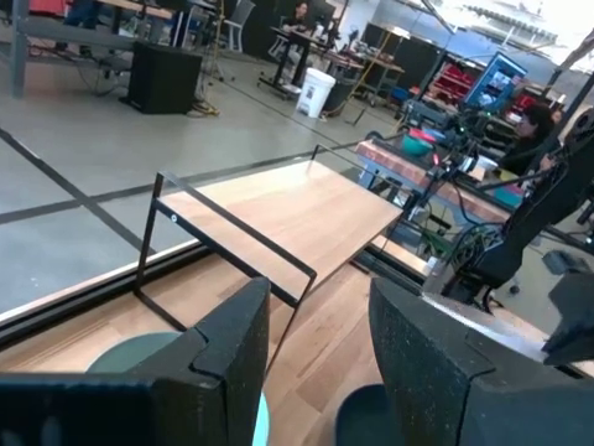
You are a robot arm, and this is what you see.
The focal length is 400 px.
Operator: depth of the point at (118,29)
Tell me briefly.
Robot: I'd say 3.51 m.
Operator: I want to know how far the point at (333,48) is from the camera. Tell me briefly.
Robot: About 5.12 m.
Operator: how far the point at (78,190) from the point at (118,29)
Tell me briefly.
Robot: Around 2.00 m.
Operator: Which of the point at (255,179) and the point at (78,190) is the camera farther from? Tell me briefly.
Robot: The point at (78,190) is deeper.
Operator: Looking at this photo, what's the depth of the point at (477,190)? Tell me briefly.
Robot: Around 1.66 m.
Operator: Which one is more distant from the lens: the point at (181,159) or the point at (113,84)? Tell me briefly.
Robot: That's the point at (113,84).
